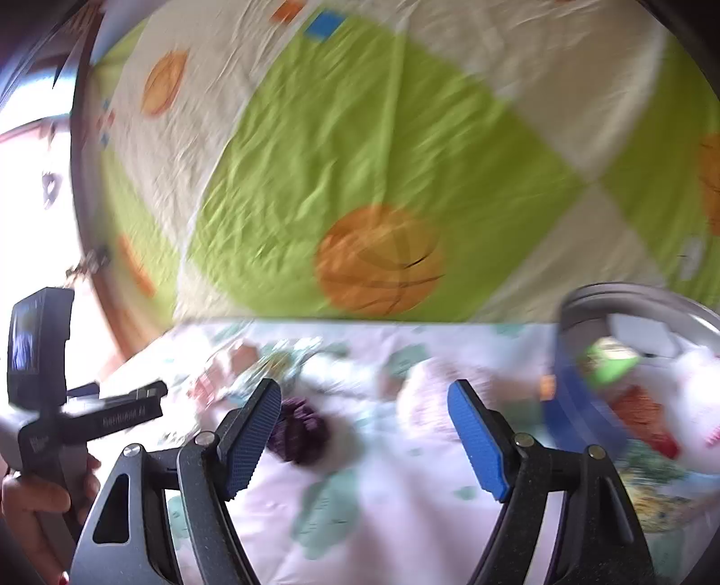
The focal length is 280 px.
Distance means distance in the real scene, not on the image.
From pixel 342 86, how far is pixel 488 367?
316 millimetres

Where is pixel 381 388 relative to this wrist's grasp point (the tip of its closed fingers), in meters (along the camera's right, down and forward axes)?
(0.015, 0.032, 0.107)

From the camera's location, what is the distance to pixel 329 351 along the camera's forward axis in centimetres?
33.1

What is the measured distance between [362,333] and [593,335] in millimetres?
285

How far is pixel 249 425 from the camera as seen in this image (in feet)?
0.27

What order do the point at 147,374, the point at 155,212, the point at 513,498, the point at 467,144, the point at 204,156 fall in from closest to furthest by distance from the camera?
the point at 513,498 → the point at 467,144 → the point at 204,156 → the point at 147,374 → the point at 155,212

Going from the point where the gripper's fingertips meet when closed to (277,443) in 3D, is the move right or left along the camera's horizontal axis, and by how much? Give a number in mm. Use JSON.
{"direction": "left", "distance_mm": 63}

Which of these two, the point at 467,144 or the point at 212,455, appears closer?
the point at 212,455

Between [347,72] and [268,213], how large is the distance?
18.5cm

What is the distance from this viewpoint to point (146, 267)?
453 millimetres

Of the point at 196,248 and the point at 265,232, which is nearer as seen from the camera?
the point at 265,232

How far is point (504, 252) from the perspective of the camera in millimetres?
265

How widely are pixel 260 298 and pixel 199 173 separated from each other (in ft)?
0.68

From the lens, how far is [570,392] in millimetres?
133

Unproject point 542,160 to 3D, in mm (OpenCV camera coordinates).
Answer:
(172, -142, 194)

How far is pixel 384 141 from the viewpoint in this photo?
0.23 metres

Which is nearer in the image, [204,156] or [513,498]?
[513,498]

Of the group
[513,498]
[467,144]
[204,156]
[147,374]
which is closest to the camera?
[513,498]

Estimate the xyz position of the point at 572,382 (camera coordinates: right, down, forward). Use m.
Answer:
(0.131, 0.046, 0.133)

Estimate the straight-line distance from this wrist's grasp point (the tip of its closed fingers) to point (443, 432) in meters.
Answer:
0.09

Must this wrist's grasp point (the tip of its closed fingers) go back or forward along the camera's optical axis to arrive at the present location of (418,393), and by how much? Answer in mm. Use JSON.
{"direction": "forward", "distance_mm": 69}

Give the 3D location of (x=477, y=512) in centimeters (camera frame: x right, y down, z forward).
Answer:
(7.1, 12.6, 12.7)

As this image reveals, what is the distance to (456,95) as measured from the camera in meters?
0.19

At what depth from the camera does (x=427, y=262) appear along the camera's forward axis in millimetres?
288

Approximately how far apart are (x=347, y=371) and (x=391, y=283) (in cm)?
12.0

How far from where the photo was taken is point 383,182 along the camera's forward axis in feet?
0.81

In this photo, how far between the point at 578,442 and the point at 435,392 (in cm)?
11.3
